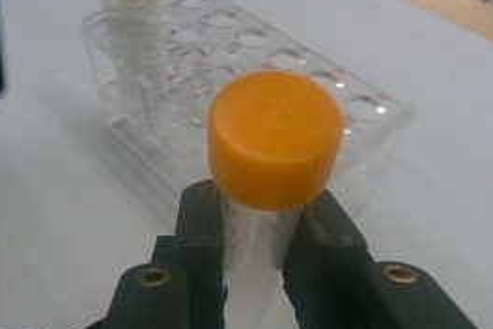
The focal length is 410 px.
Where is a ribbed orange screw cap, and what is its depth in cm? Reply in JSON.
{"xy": [275, 120], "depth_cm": 6.3}
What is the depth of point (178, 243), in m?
0.077
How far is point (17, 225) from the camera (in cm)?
22.4
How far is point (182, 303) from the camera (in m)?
0.066
